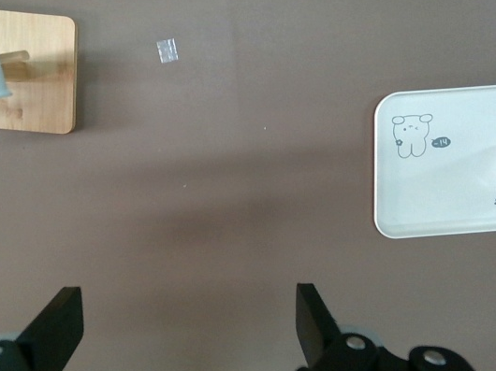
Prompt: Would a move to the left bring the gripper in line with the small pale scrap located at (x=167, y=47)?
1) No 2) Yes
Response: 2) Yes

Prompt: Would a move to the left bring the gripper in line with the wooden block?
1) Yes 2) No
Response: 1) Yes

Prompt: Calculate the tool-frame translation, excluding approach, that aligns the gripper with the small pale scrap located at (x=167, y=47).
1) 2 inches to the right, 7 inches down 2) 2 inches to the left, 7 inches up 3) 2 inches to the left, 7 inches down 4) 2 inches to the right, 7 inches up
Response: 2) 2 inches to the left, 7 inches up

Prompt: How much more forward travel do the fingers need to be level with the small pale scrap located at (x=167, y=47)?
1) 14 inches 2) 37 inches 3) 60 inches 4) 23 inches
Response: 1) 14 inches

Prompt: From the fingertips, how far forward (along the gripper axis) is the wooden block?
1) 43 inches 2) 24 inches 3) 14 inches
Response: 3) 14 inches

